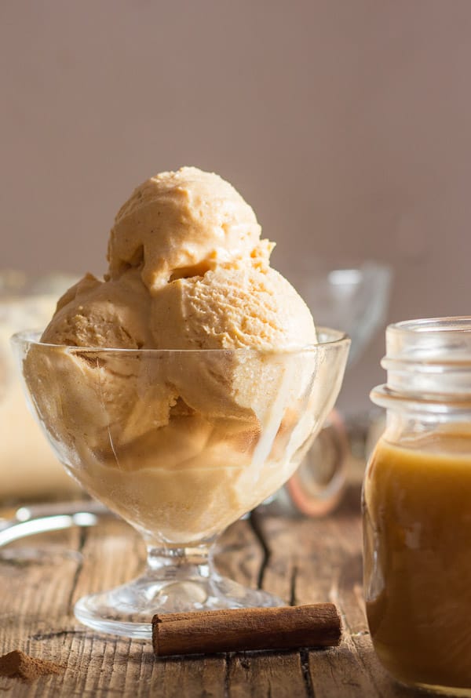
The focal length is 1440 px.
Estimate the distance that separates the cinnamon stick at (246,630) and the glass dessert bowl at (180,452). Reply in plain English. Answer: They're about 0.055 meters apart.
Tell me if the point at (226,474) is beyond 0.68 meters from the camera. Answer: No.
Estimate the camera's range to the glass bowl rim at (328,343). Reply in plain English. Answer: Roughly 0.442 meters from the viewpoint.
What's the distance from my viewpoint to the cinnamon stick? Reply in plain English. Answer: It's roughly 0.418 meters from the lens.
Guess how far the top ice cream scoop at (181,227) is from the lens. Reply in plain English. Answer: Approximately 0.438 meters.
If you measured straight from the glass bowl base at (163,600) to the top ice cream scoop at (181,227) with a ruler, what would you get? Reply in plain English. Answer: It comes to 0.118 meters.
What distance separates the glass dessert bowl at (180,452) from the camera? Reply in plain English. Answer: Approximately 0.427 meters.
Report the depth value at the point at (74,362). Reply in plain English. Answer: The camera is 0.427 meters from the point at (74,362).
